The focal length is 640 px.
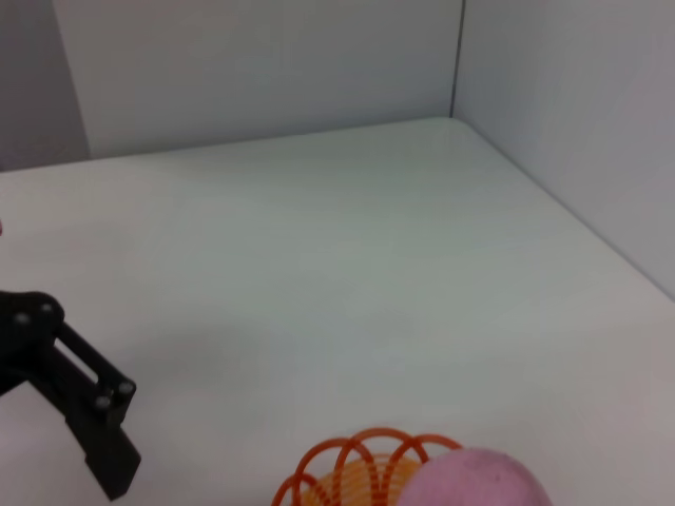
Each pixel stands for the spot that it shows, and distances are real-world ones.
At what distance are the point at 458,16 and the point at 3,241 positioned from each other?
18.81 inches

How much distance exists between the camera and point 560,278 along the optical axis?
0.477 meters

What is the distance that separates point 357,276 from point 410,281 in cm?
4.0

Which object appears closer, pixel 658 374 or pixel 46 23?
pixel 658 374

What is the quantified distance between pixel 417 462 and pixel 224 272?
9.13 inches

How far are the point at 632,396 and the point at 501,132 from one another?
1.078 feet

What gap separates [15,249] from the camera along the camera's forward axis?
0.503m

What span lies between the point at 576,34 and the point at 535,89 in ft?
0.237

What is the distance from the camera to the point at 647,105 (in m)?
0.446

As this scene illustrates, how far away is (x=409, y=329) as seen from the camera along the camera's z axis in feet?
1.410

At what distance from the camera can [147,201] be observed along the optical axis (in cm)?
56.4

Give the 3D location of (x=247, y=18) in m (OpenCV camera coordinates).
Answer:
(-0.092, -0.224, 0.609)

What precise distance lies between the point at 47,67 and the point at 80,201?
17.0 cm

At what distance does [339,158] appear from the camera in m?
0.636

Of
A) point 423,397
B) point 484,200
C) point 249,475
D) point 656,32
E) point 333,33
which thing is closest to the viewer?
point 249,475

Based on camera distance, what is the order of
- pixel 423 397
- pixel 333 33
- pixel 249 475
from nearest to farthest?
1. pixel 249 475
2. pixel 423 397
3. pixel 333 33

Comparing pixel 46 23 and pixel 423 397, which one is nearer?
pixel 423 397

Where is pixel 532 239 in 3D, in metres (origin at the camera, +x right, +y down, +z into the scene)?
(0.152, -0.012, 0.519)

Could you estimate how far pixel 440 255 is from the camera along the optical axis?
0.500 meters

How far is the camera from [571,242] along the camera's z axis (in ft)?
1.690

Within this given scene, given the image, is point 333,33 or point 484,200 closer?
point 484,200

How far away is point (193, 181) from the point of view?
59.4 centimetres

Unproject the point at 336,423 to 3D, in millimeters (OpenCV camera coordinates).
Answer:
(-4, 96, 364)
